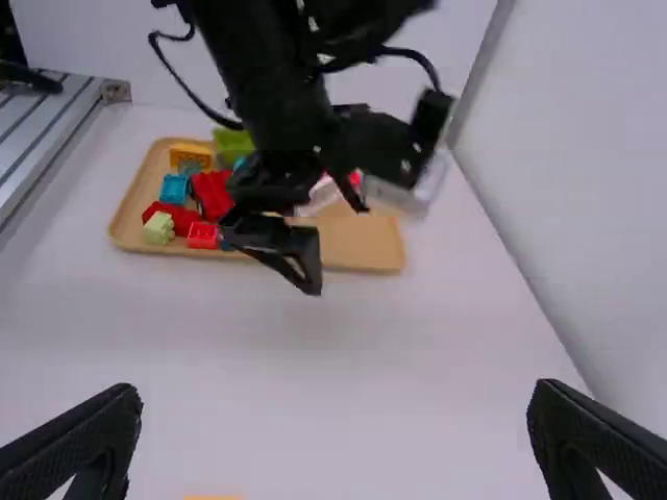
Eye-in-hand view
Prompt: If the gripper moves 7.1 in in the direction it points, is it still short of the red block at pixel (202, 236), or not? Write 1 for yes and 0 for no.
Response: 1

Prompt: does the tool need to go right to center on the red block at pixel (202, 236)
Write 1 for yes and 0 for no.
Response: 0

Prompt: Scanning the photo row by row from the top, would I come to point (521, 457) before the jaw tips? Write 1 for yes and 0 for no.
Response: 0

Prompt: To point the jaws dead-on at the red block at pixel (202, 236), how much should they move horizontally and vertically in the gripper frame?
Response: left by 6.4 in; down by 4.8 in

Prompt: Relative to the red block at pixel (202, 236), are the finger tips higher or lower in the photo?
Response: lower

